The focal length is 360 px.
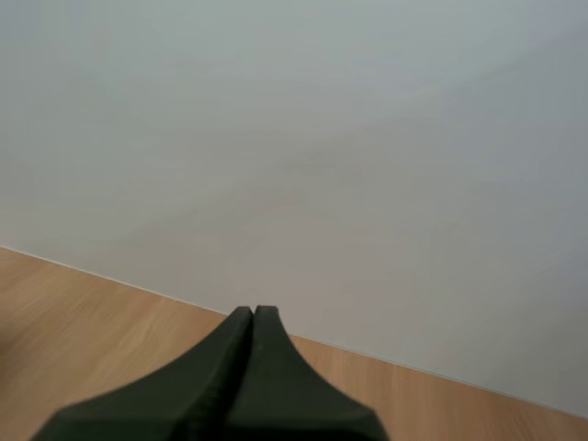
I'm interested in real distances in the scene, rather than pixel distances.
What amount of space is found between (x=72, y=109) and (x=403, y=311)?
480mm

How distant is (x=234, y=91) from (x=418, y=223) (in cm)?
24.7

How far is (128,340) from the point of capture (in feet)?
1.47

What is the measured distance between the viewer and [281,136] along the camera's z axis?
38.7cm

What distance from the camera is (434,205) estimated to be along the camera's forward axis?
0.39 m

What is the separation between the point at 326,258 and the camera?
0.44 meters

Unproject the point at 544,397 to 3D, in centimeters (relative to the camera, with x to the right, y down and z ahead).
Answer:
(32.6, 22.8, 46.4)

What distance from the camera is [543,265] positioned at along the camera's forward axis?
388mm

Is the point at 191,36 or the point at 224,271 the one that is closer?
the point at 191,36

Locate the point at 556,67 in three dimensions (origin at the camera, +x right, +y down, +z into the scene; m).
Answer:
(0.229, -0.138, 0.310)

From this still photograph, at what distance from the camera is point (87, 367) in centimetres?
40.7

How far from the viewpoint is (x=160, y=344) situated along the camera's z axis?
45.2 centimetres

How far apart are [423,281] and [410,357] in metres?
0.13

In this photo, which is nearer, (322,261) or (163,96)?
(163,96)

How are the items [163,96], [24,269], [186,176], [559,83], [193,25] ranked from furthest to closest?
[24,269], [186,176], [163,96], [193,25], [559,83]

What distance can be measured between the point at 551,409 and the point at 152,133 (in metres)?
0.62

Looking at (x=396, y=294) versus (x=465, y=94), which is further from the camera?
(x=396, y=294)

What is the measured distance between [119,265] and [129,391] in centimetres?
52.7

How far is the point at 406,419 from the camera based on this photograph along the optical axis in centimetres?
41.9

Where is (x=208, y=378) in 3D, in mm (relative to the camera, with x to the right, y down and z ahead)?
(-17, 29, 67)

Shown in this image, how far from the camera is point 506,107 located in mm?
331

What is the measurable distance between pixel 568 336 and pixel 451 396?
0.512 feet

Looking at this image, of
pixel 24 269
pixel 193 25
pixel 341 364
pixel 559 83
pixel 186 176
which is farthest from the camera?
pixel 24 269
